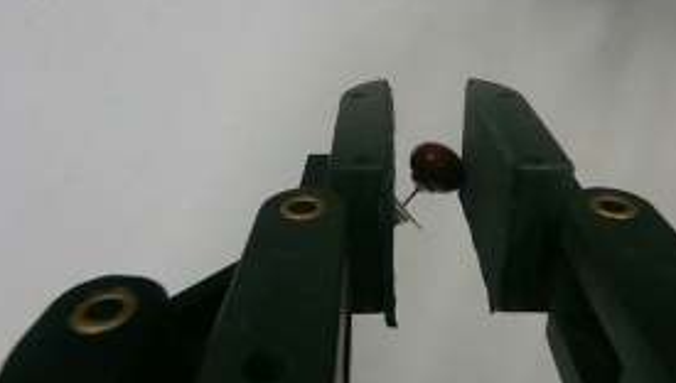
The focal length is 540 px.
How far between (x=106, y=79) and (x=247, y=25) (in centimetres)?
7.3

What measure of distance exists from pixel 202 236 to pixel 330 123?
74mm

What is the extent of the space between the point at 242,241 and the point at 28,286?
93 millimetres

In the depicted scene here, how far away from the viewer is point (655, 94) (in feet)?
0.727

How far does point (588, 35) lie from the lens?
23.6cm

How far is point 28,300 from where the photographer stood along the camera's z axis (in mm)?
239

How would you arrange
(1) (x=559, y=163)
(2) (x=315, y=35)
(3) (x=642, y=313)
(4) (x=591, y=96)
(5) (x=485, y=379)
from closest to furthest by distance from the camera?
(3) (x=642, y=313), (1) (x=559, y=163), (5) (x=485, y=379), (4) (x=591, y=96), (2) (x=315, y=35)

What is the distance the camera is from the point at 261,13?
27.0cm

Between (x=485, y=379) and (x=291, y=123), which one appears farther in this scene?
(x=291, y=123)

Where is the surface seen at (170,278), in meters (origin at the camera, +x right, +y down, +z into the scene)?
(-0.069, 0.036, 0.232)

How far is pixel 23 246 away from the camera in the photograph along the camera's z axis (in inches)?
9.76

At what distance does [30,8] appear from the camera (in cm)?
29.4

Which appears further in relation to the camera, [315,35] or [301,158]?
[315,35]

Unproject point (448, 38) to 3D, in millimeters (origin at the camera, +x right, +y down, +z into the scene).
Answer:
(53, -74, 248)

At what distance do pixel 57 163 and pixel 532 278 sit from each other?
24.1 centimetres

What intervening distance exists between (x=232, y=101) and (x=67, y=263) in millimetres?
99

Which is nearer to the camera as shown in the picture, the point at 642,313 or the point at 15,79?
the point at 642,313

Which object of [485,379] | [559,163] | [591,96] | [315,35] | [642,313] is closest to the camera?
[642,313]

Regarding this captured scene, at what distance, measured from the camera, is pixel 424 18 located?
0.254m

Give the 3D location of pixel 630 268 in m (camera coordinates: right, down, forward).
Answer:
(0.034, 0.009, 0.059)

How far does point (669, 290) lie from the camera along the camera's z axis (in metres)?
0.055

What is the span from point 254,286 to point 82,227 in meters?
0.211

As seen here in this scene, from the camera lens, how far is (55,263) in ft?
0.797
